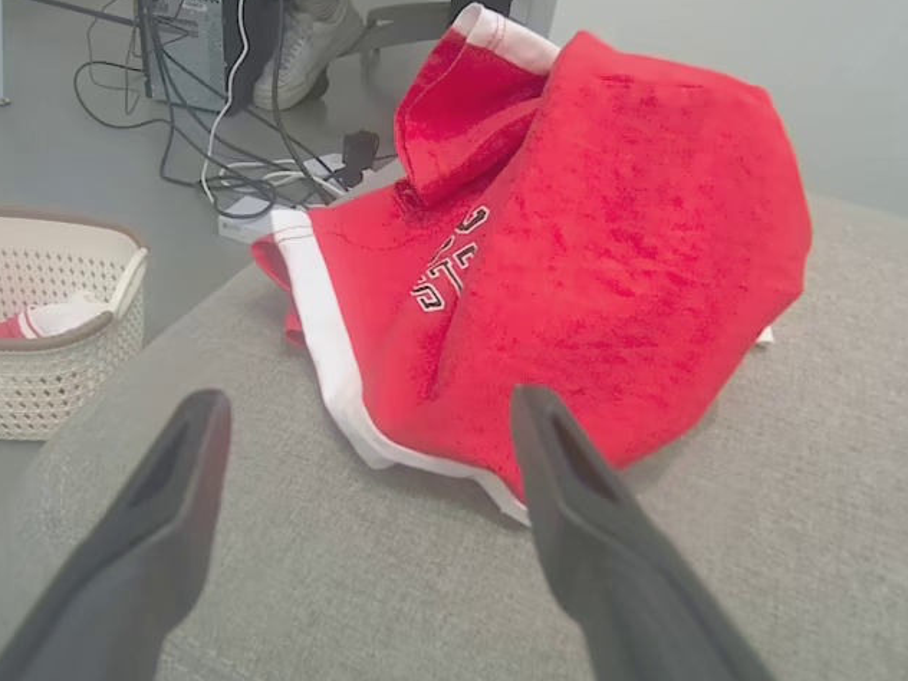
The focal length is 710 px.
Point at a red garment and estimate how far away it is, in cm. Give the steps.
Pixel: (582, 256)
Endpoints: (359, 453), (717, 72)
Apparent size = √((717 − 359)² + (453 − 72)²) = 523 px
True size ≈ 18.8 cm
Distance = focal length × true size / apparent size = 710 × 18.8 / 523 = 25.5 cm
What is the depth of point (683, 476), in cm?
25.1
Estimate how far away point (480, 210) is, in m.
0.286
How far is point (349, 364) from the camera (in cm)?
27.2
